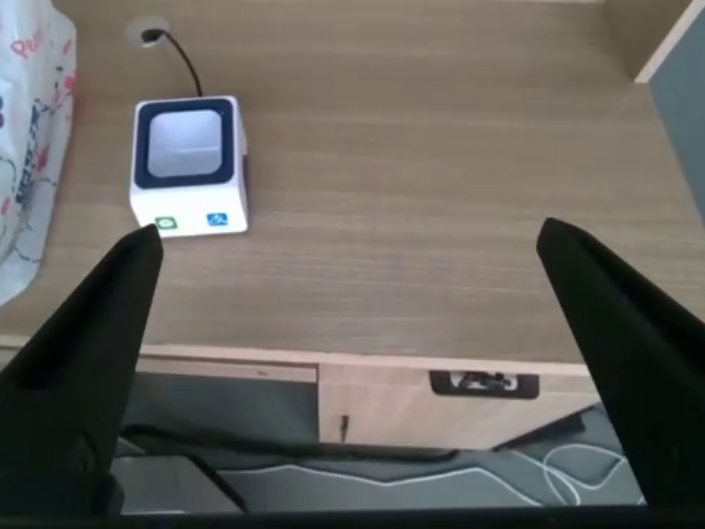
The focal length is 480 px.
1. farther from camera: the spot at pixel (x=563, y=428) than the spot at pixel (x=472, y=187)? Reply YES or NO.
YES
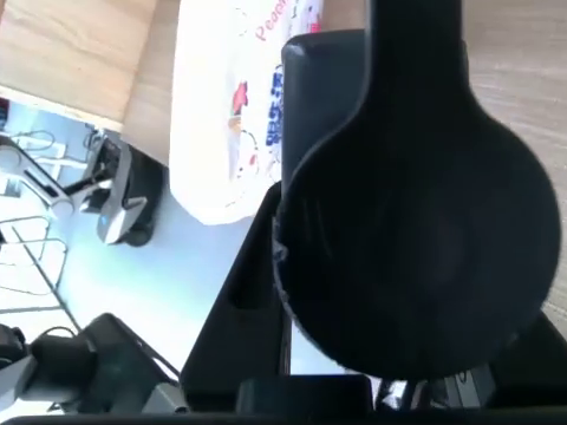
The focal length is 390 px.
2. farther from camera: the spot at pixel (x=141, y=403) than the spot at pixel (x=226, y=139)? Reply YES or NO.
NO
